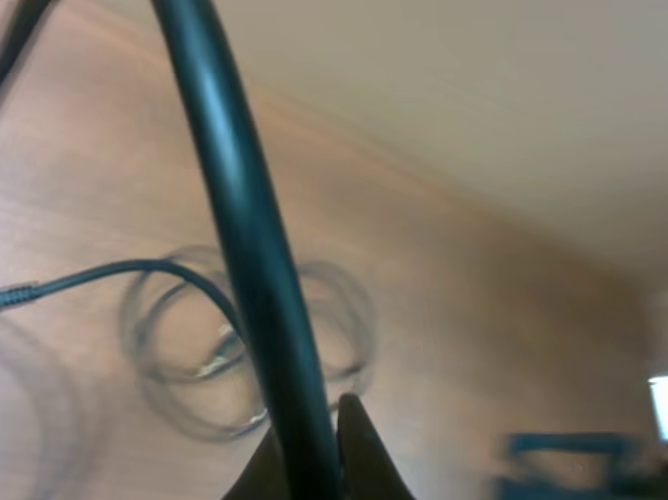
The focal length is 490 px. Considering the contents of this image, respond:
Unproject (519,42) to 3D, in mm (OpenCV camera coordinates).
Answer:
(193, -217, 504)

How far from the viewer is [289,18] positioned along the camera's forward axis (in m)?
0.52

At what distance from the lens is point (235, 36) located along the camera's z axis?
0.55m

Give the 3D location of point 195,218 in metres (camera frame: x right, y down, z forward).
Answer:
(-0.155, -0.035, 0.536)

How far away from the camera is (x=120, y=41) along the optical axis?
55.9 centimetres

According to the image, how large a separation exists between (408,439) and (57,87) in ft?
1.84

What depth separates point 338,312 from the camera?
1.938 ft

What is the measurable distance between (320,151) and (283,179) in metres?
0.08

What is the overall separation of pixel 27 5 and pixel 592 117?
0.66 meters

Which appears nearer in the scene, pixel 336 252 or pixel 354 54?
pixel 354 54

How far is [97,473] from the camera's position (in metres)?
0.42

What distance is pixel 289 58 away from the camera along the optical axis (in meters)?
0.57

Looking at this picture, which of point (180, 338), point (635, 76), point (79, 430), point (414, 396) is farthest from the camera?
point (414, 396)

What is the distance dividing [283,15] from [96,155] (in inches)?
9.80

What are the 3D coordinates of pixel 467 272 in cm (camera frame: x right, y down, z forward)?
(19.7, 3.3, 72.3)

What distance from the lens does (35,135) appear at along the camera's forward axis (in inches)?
18.83

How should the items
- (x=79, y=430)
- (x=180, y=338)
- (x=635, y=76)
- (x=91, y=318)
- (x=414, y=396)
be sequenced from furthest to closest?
(x=414, y=396) → (x=635, y=76) → (x=180, y=338) → (x=91, y=318) → (x=79, y=430)

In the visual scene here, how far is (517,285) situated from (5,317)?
0.68 m

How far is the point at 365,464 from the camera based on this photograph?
6.5 cm

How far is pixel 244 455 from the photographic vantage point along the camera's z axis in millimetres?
483

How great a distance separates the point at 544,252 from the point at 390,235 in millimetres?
326

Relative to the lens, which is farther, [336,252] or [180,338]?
[336,252]

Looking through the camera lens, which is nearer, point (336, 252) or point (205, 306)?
point (205, 306)
